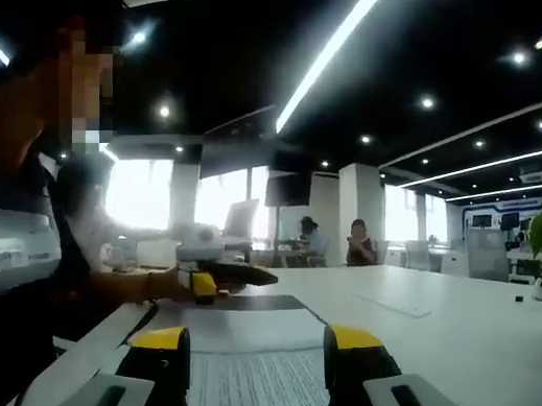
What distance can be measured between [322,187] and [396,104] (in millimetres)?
2902

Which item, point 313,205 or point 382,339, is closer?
point 382,339

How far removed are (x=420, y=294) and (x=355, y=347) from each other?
59.3 cm

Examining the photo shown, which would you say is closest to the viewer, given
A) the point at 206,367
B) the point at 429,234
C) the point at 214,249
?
the point at 206,367

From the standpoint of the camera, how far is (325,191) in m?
5.271

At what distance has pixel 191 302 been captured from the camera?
412mm

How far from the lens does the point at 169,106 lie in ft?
9.739

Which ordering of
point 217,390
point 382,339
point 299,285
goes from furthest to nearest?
point 299,285, point 382,339, point 217,390

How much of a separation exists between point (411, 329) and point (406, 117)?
364.2cm

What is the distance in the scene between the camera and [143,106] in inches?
112.21

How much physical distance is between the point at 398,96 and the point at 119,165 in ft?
18.395

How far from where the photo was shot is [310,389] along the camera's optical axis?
0.152 m

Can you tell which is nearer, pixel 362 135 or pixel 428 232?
pixel 362 135

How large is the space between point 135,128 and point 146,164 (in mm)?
1194

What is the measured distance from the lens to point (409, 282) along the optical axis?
650 mm

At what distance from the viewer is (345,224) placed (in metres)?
4.709

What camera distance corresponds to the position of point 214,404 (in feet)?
0.402

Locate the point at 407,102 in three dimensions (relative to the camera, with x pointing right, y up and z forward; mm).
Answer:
(2030, 1534, 2555)

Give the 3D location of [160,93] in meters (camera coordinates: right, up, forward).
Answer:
(-1.565, 1.655, 2.635)

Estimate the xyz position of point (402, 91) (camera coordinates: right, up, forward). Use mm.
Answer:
(1832, 1595, 2368)

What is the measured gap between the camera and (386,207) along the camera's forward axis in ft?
16.585

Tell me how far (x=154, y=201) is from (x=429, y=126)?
5635 millimetres

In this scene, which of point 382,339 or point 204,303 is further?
point 204,303
